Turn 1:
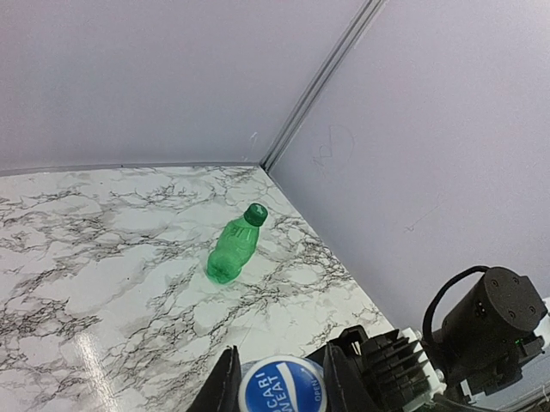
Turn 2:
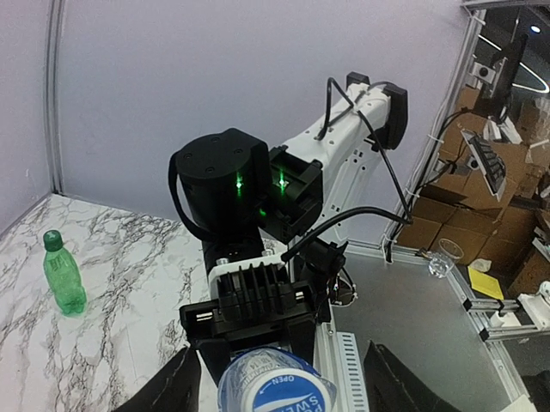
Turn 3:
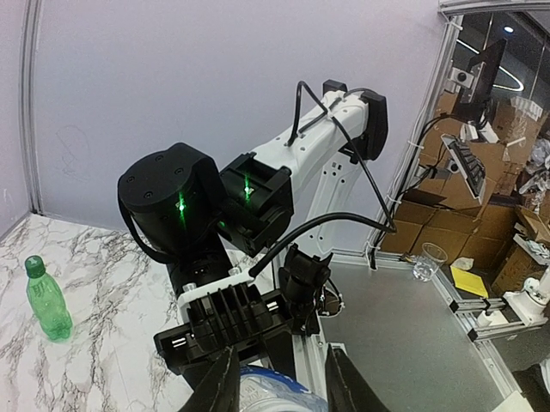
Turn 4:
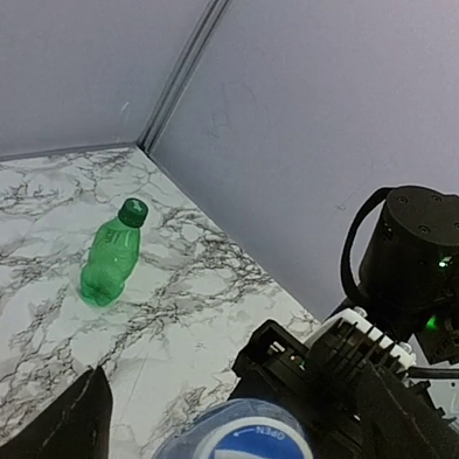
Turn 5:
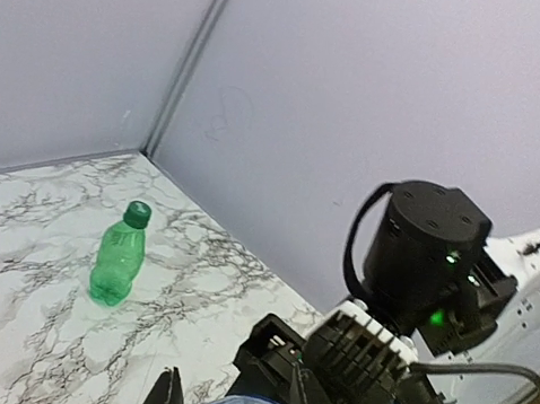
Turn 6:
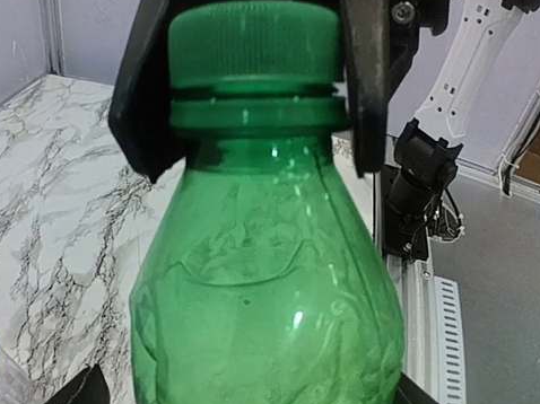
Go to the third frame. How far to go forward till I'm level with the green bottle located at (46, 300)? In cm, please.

Close to 17.6 centimeters.

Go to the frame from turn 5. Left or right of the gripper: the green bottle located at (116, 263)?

left

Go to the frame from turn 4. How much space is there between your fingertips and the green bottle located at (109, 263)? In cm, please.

Around 39.1 centimeters, I'd say.

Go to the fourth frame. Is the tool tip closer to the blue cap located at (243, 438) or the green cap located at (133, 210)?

closer: the blue cap

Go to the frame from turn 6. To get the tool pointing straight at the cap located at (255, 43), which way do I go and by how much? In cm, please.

About 0.2 centimeters right and 8.5 centimeters up.

